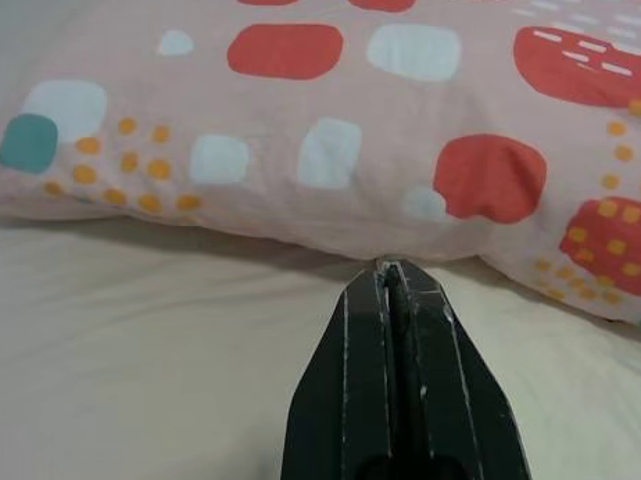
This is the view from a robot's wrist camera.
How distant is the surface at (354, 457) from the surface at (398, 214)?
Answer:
27.7 cm.
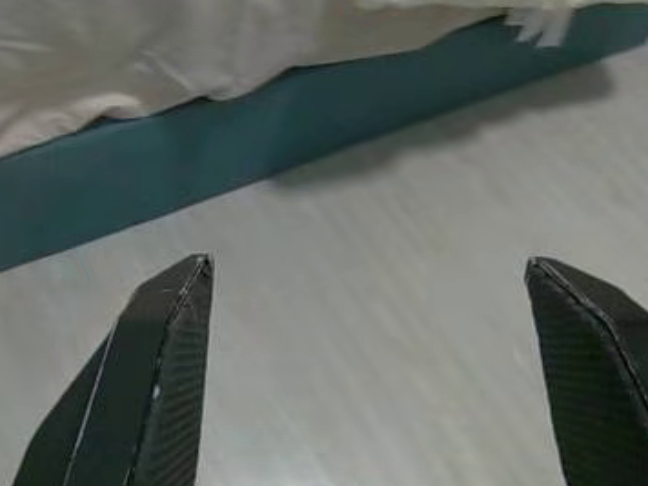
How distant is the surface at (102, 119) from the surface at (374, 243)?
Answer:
42.3 cm.
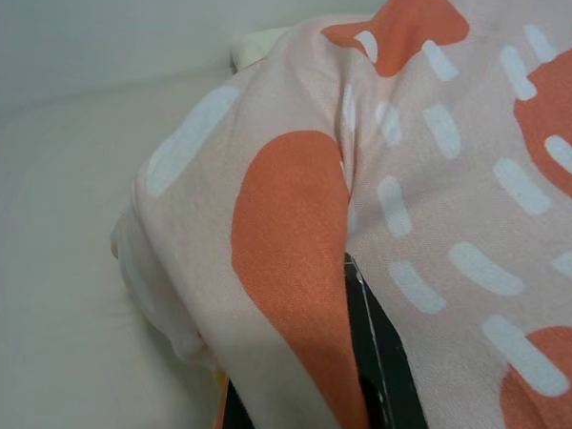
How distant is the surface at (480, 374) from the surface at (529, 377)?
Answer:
1.0 cm.
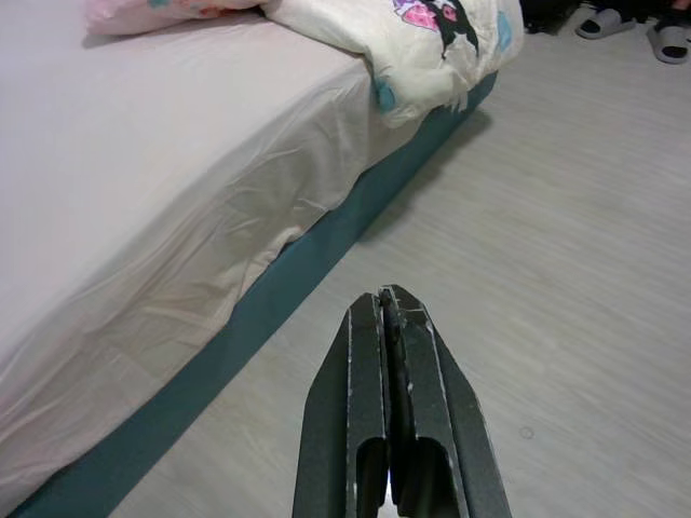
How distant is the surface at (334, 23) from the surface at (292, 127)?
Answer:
25.7 cm.
